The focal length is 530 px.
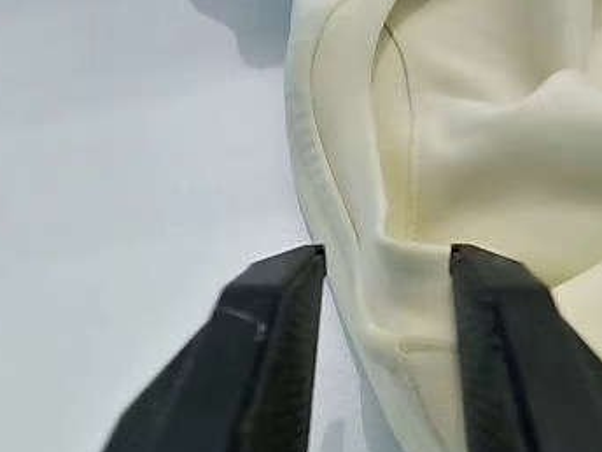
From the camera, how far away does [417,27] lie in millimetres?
162

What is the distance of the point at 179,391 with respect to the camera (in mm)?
66

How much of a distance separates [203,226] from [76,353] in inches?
1.79

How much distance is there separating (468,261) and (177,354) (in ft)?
0.16

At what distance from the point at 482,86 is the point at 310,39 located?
0.174ft

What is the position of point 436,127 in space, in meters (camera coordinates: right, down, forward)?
(0.036, -0.026, 0.136)

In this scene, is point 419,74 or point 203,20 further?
point 203,20

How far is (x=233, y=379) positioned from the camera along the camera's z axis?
0.215ft

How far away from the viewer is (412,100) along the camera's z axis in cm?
14.7

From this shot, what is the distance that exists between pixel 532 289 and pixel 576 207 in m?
0.06

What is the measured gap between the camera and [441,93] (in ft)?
0.48

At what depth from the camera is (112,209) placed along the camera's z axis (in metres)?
0.17

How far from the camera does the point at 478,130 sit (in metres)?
0.13

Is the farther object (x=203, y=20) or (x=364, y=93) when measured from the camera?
(x=203, y=20)

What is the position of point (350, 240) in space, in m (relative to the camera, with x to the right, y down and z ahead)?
(0.013, 0.004, 0.136)

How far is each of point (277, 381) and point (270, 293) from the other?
1.2 cm

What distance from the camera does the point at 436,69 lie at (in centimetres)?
15.3

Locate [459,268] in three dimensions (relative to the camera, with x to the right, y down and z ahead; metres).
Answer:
(0.028, 0.008, 0.091)

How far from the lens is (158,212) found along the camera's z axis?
0.543ft

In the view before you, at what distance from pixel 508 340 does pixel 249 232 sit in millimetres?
104
